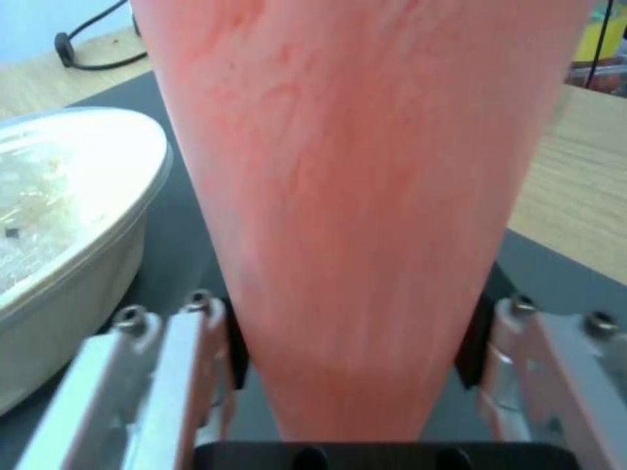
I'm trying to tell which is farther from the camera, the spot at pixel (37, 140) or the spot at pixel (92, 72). The spot at pixel (92, 72)
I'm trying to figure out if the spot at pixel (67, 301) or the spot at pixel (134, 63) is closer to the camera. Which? The spot at pixel (67, 301)
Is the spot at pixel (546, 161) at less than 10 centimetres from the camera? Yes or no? No
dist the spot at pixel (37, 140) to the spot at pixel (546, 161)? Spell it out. Forty centimetres
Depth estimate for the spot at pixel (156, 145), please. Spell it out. Twenty centimetres
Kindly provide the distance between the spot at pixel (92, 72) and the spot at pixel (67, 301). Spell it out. Forty-one centimetres
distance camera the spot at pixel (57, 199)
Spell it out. Twenty-one centimetres
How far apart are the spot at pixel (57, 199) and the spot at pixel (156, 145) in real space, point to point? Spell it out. Eight centimetres
